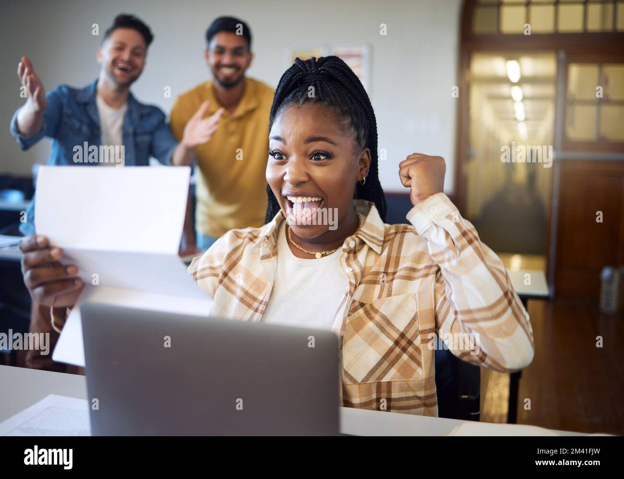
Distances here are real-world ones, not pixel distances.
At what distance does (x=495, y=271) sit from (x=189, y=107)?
231 centimetres

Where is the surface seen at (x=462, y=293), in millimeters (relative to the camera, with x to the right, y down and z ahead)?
(268, 96, 1014)

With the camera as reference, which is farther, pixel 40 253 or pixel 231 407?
pixel 40 253

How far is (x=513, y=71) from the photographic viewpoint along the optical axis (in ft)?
26.0

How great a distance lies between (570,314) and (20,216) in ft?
12.7

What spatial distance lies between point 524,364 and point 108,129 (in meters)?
2.20

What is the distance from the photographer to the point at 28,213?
223cm

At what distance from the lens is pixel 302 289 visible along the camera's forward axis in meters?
1.19

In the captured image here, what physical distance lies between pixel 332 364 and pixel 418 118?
13.8ft

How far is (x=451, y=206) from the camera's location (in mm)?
1038

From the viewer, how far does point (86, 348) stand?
2.23 feet

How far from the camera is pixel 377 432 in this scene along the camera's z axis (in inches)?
35.6

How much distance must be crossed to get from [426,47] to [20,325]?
357 centimetres

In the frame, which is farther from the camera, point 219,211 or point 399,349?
point 219,211

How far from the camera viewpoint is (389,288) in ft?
3.76

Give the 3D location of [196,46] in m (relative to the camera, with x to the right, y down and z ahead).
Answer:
(-0.99, -1.64, 4.86)

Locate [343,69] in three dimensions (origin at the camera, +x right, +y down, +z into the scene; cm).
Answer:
(7, -36, 119)

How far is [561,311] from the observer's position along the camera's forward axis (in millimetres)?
4156

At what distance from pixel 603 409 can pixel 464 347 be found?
6.31 ft

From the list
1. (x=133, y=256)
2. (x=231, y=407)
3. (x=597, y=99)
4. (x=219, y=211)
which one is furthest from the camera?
(x=597, y=99)

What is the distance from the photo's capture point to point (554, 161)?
175 inches

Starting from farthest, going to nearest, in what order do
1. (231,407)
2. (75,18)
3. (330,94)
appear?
(75,18) → (330,94) → (231,407)
